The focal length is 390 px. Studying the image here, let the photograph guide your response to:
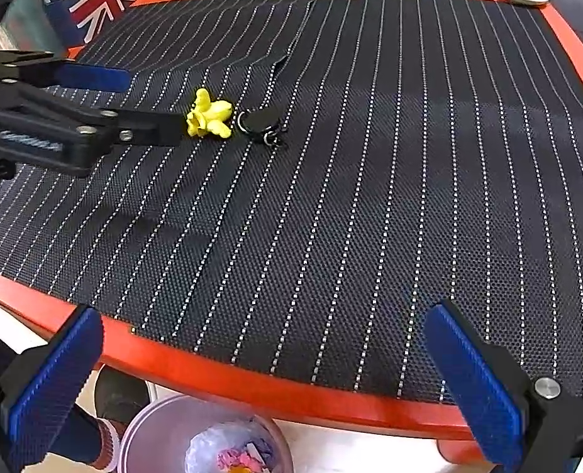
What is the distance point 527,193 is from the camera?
0.689 ft

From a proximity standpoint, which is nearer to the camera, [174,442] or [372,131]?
[372,131]

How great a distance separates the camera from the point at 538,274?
0.181m

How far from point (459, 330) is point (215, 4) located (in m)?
0.479

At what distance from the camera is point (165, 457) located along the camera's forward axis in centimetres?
47.7

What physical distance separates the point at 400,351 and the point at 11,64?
0.266 meters

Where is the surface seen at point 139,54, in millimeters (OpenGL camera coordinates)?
(-167, 201, -373)

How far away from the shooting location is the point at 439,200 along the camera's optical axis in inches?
8.57

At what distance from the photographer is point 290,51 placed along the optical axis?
327 mm

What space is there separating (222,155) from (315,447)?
502 millimetres

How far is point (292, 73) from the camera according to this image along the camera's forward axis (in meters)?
0.301

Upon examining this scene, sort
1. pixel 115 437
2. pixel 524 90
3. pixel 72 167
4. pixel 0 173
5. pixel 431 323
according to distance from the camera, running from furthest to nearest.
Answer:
pixel 115 437
pixel 524 90
pixel 0 173
pixel 72 167
pixel 431 323

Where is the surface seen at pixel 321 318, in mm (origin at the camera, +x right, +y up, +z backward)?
(15, -41, -190)

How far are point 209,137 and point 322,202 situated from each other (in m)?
0.105

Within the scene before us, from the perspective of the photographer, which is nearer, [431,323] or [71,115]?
[431,323]

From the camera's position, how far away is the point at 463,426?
14.9 cm

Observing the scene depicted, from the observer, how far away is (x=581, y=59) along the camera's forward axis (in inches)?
10.98

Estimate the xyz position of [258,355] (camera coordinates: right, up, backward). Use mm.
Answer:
(-15, -58, -183)

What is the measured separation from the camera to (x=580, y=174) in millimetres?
209

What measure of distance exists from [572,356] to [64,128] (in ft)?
0.847

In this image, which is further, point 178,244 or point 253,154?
point 253,154

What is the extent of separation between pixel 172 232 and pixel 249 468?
1.486 feet

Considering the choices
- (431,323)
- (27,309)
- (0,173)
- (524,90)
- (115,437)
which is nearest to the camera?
(431,323)
